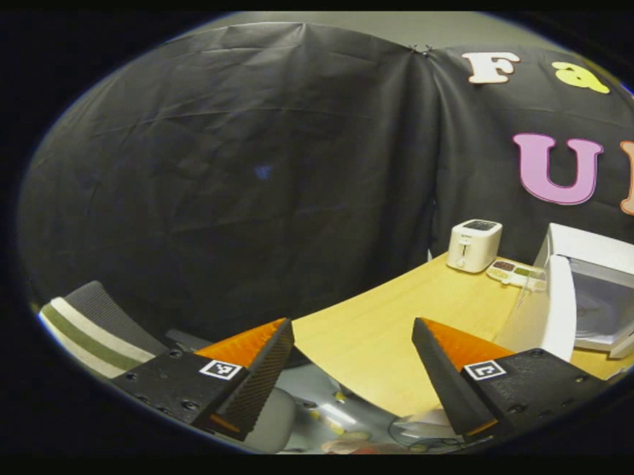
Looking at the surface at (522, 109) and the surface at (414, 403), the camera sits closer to the surface at (414, 403).
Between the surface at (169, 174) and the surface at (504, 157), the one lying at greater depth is the surface at (504, 157).
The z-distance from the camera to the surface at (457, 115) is 0.644 metres.
